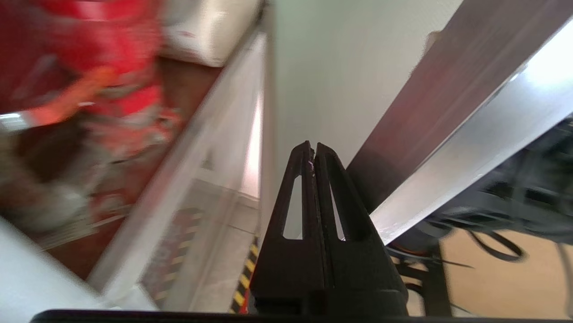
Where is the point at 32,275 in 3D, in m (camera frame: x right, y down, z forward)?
(-0.156, 0.069, 0.176)

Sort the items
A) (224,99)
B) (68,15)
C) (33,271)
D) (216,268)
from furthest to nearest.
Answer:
(216,268)
(224,99)
(68,15)
(33,271)

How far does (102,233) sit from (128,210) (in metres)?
0.037

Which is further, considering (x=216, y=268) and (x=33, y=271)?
(x=216, y=268)

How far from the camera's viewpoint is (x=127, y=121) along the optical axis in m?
0.336

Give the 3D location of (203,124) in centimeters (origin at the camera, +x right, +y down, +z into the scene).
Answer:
(-13.2, -6.1, 45.4)

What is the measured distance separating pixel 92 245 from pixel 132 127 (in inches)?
5.45

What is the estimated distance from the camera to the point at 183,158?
0.412m

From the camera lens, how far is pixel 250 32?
1.970 ft

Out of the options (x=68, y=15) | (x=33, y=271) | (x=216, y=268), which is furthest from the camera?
(x=216, y=268)

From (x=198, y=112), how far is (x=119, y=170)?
0.147 meters

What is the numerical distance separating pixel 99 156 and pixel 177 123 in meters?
0.111

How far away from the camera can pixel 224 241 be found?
1.185 m

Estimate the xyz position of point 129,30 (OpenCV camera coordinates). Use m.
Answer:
(-0.149, -0.124, 0.271)

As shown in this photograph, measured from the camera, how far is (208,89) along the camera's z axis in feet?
1.583

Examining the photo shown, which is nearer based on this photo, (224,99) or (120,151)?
(120,151)

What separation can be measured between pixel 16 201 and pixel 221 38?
14.00 inches

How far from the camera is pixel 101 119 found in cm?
32.3

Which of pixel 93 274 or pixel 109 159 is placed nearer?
pixel 93 274

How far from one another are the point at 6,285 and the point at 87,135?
8.36 inches

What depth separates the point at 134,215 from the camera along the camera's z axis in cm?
34.8

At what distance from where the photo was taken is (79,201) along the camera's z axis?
0.314 metres

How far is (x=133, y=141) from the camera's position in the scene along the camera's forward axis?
35.9 centimetres
